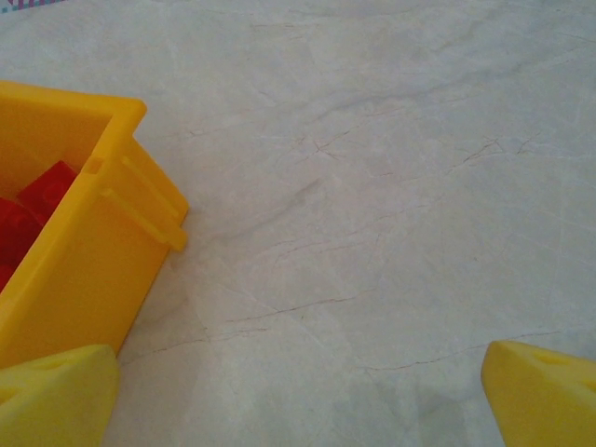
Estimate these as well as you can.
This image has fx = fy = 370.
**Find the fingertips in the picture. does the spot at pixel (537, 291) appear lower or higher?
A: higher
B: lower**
A

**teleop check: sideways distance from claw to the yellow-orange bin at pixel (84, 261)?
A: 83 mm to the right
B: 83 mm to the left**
B

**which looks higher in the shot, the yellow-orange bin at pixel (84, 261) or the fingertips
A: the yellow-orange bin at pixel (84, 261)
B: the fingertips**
A

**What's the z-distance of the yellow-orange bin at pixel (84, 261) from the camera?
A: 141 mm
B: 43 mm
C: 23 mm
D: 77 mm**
A

